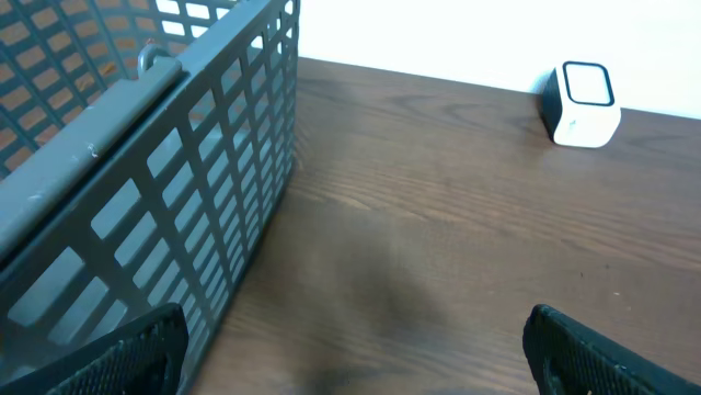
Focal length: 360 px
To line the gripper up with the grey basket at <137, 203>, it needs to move 9.4 centimetres to the left.
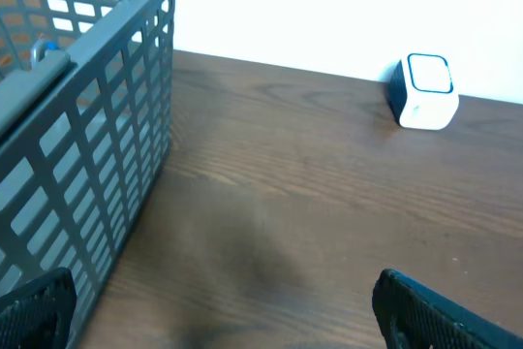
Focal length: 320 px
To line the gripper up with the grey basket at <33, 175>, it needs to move 9.3 centimetres to the left.
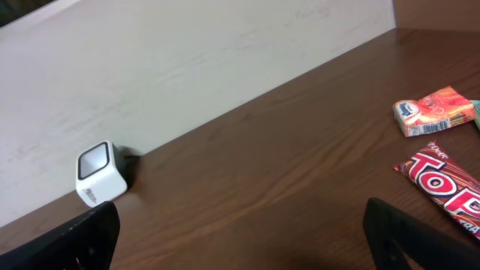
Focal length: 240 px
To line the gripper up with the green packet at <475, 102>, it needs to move 28.2 centimetres to the right.
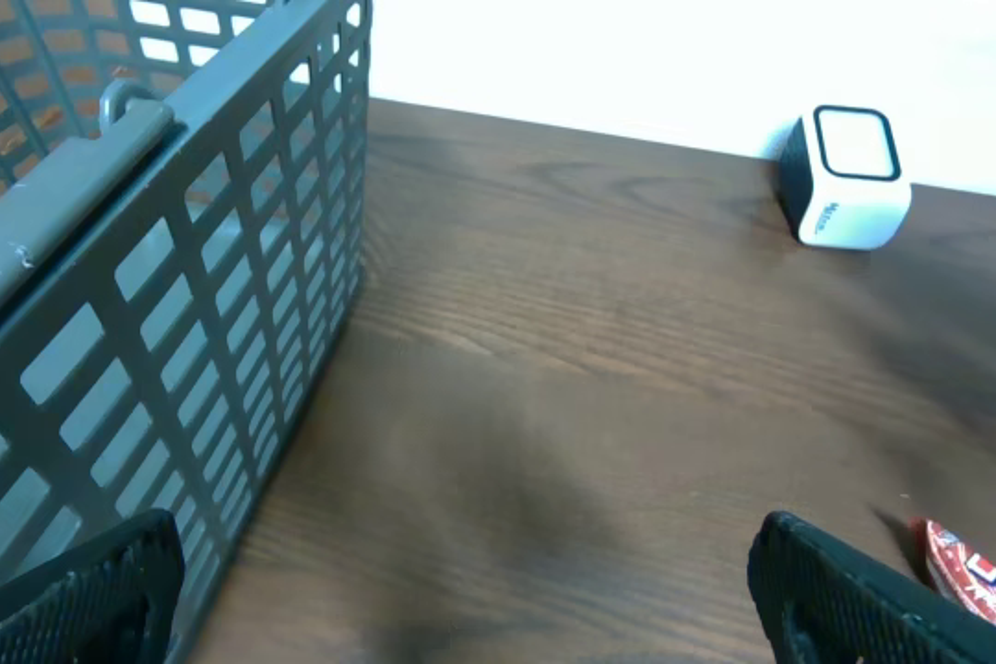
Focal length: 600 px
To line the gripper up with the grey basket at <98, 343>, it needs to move 9.4 centimetres to the left.
